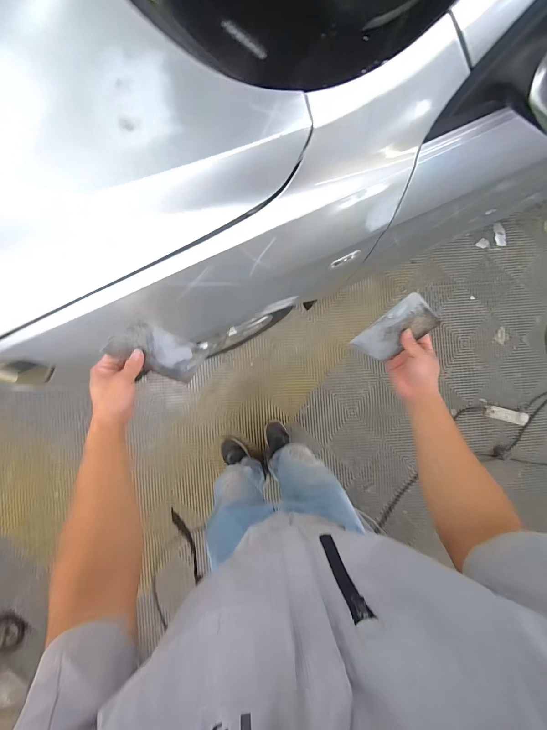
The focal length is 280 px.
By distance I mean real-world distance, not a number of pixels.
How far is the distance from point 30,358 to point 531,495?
2045 millimetres

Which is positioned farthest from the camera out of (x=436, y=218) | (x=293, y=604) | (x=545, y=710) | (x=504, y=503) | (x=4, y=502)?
(x=4, y=502)

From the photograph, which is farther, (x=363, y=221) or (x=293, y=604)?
(x=363, y=221)

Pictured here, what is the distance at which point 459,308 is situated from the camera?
1375 millimetres

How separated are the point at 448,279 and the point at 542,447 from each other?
3.024 ft

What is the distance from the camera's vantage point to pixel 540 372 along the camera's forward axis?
4.534ft

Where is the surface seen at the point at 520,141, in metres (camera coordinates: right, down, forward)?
(0.407, -0.369, 0.465)

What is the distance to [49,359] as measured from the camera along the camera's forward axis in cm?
58.9

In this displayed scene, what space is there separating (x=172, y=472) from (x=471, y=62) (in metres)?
1.458

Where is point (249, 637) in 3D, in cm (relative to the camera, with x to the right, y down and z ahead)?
(-1.8, 19.8, 20.5)

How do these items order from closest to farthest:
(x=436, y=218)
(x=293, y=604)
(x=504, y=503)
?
1. (x=293, y=604)
2. (x=504, y=503)
3. (x=436, y=218)

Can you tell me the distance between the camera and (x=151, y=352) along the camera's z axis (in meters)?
0.430

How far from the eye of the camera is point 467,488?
373 millimetres

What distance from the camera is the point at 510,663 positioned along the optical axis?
170 millimetres

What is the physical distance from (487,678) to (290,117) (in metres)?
0.546

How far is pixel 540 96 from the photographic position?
1.177 feet

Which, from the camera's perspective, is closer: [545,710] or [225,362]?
[545,710]

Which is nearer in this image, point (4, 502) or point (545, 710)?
point (545, 710)

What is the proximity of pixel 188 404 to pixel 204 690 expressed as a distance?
1174 millimetres

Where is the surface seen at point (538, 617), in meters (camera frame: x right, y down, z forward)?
(0.175, 0.167, 0.186)

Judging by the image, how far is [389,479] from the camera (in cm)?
132.0

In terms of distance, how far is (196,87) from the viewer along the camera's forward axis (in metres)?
0.343

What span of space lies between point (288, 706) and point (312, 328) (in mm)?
1219
